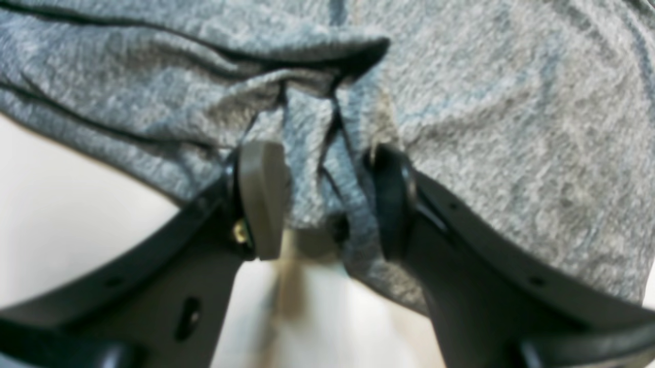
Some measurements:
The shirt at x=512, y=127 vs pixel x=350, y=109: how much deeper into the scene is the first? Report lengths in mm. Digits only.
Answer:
24
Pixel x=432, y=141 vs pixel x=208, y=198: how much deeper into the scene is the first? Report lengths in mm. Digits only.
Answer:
60
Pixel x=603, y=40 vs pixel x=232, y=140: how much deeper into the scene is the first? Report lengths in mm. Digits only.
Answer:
30
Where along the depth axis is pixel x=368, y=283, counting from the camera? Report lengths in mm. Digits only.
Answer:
132
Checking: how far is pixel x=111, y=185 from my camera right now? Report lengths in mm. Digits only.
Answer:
132
